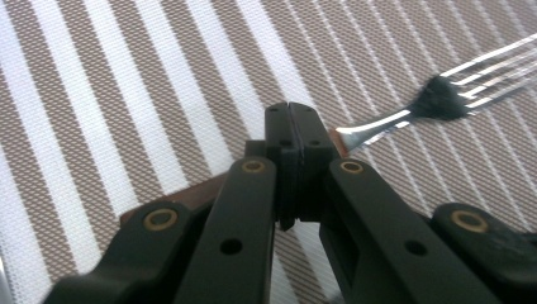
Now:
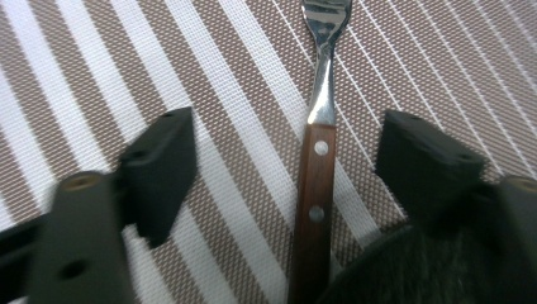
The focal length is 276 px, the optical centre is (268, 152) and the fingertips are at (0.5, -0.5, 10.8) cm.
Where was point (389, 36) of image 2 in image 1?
[403, 48]
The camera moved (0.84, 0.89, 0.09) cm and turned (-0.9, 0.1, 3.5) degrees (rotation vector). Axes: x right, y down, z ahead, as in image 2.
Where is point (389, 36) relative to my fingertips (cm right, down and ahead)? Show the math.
Same point in image 1: (403, 48)
Lens distortion: small
With the camera's turn undone = (403, 48) rotated by (0.9, -0.1, -3.5) degrees = (396, 35)
Disparity in x = 396 − 389 = 7 px, too small to triangulate
Estimated depth ≈ 12.9 cm
Right of the camera = (x − centre x) × depth ÷ focal length = (389 − 268) × 12.9 ÷ 276 = 5.7 cm
Down from the camera = (y − centre y) × depth ÷ focal length = (36 − 152) × 12.9 ÷ 276 = -5.4 cm
Offset = (right, down, depth) − fingertips = (5.7, -5.4, 12.9) − (0.5, -0.5, 10.8) = (5.2, -4.9, 2.1) cm
Is that point where the fingertips would close? no
